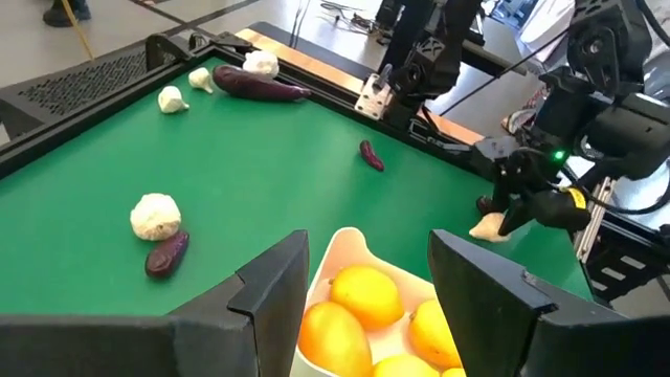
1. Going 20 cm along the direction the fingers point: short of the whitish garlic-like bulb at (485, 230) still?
Yep
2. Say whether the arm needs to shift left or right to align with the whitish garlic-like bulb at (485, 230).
right
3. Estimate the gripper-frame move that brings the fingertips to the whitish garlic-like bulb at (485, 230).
Right by 19.7 cm, down by 16.0 cm, forward by 33.5 cm
